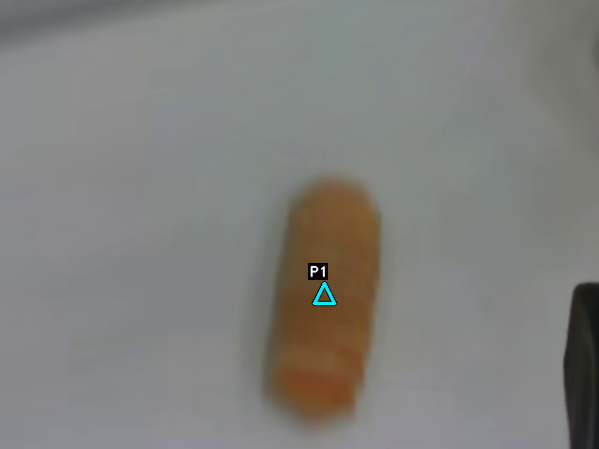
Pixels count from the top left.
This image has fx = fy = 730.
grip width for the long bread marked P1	6.0cm
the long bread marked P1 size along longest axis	15.2cm
